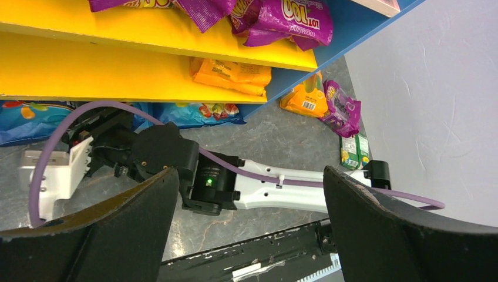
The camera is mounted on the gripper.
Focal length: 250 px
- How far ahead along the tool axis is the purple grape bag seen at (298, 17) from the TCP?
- About 21.4 cm
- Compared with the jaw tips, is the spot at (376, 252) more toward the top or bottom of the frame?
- Bottom
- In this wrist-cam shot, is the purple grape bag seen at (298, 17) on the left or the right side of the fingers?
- Right
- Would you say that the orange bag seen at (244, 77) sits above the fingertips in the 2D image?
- Yes
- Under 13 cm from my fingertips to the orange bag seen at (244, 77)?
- No
